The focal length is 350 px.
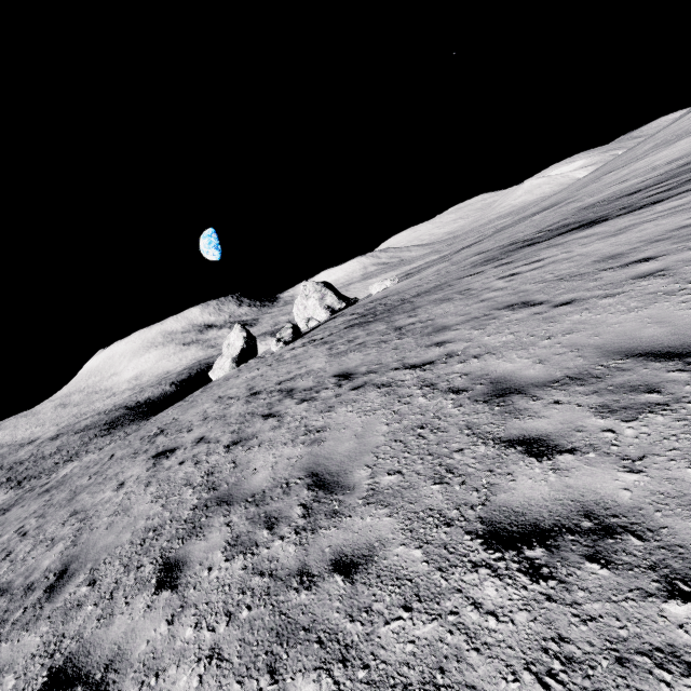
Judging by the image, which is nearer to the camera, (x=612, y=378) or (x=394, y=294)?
(x=612, y=378)

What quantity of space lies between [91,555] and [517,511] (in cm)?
599

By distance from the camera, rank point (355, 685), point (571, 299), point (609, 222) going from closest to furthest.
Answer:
point (355, 685) → point (571, 299) → point (609, 222)

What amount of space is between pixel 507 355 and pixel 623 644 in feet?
13.0

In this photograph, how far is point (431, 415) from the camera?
454cm

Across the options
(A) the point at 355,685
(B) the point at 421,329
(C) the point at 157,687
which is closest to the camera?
(A) the point at 355,685

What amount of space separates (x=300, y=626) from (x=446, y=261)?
92.1ft

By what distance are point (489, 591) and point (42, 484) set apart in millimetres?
20982

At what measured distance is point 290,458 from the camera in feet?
17.2

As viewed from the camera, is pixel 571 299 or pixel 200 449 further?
pixel 200 449

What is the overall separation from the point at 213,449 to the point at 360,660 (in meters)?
5.90

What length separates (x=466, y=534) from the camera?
2682mm

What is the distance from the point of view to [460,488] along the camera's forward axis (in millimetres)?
3143

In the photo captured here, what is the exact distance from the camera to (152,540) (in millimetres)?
4754

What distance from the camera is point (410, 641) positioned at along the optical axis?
2.15 m

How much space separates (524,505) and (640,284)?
5056 millimetres

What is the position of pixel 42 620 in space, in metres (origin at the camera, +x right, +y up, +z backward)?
(-3.58, -3.25, -4.09)

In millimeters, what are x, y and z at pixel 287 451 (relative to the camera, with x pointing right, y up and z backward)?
(-923, -1699, -5520)

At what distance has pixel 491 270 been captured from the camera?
1280 cm

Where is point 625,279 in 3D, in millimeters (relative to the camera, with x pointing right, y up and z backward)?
(4996, 1184, -6160)

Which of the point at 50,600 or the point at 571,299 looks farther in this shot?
the point at 571,299

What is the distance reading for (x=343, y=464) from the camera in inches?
173

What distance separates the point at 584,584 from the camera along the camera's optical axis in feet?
6.70
